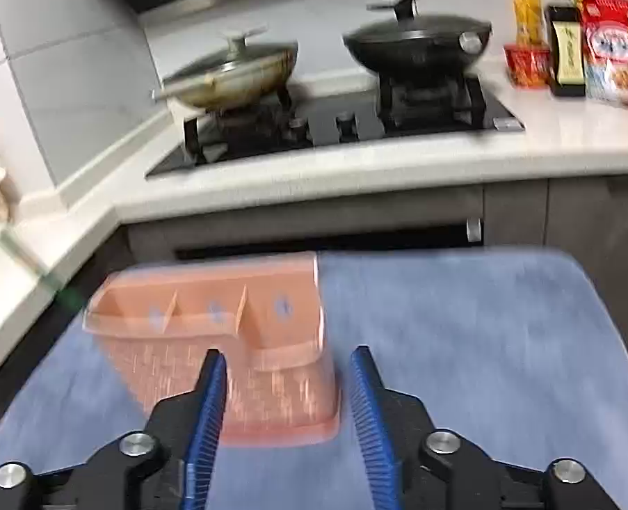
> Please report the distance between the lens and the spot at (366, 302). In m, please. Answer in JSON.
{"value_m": 0.493}
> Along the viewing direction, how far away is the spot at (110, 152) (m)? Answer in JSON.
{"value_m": 0.954}
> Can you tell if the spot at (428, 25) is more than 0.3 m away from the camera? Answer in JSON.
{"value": true}
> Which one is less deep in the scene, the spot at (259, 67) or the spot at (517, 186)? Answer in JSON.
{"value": "spot at (517, 186)"}
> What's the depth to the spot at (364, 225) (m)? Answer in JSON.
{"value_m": 0.737}
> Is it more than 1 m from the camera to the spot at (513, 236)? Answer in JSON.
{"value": false}
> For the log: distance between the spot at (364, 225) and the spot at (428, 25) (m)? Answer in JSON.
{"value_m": 0.409}
